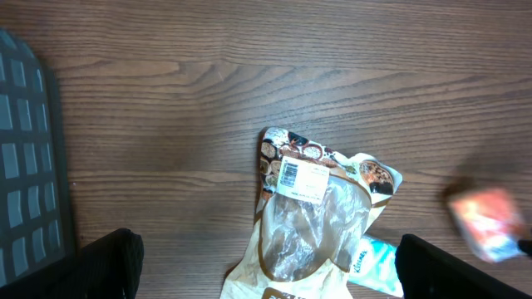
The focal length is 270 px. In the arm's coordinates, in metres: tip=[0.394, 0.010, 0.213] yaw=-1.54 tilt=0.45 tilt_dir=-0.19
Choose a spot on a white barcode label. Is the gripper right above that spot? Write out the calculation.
White barcode label: at (303, 175)
Spot straight below the gripper: (247, 176)
Gap right in the image ≈ 0.055 m
Gap up in the image ≈ 0.006 m
Image right, in the arm's axes = (cos(yaw), sin(yaw)) = (cos(-1.54), sin(-1.54)) = (0.031, -1.000)
Image up, in the arm's axes = (-sin(yaw), cos(yaw)) = (1.000, 0.031)
Move = gap right × image right + gap up × image up = 0.055 × (0.031, -1.000) + 0.006 × (1.000, 0.031) = (0.008, -0.055) m
New position = tip + move = (0.394, 0.010) + (0.008, -0.055) = (0.402, -0.045) m
Length of the move = √(0.008² + (-0.055)²) = 0.056 m
Lined up (within 0.02 m)? 0.056 ≥ 0.02, so no
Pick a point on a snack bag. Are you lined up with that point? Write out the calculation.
Snack bag: at (485, 211)
Spot straight below the gripper: (247, 176)
Gap right in the image ≈ 0.268 m
Gap up in the image ≈ -0.036 m
Image right, in the arm's axes = (cos(yaw), sin(yaw)) = (cos(-1.54), sin(-1.54)) = (0.031, -1.000)
Image up, in the arm's axes = (-sin(yaw), cos(yaw)) = (1.000, 0.031)
Move = gap right × image right + gap up × image up = 0.268 × (0.031, -1.000) + (-0.036) × (1.000, 0.031) = (-0.028, -0.269) m
New position = tip + move = (0.394, 0.010) + (-0.028, -0.269) = (0.366, -0.259) m
Length of the move = √((-0.028)² + (-0.269)²) = 0.270 m
Lined up (within 0.02 m)? 0.270 ≥ 0.02, so no
